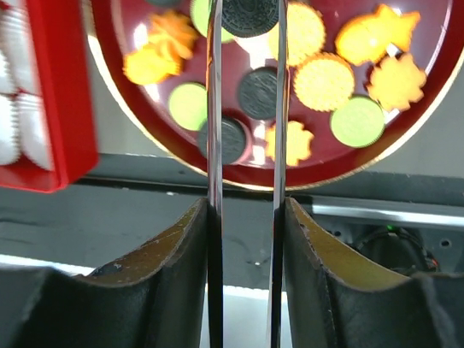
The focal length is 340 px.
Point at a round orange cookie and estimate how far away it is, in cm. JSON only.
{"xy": [325, 79], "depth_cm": 26.9}
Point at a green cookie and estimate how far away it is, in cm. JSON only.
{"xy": [356, 123], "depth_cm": 28.7}
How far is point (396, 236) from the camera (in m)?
0.313
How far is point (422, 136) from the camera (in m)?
0.294
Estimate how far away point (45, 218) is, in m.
0.405
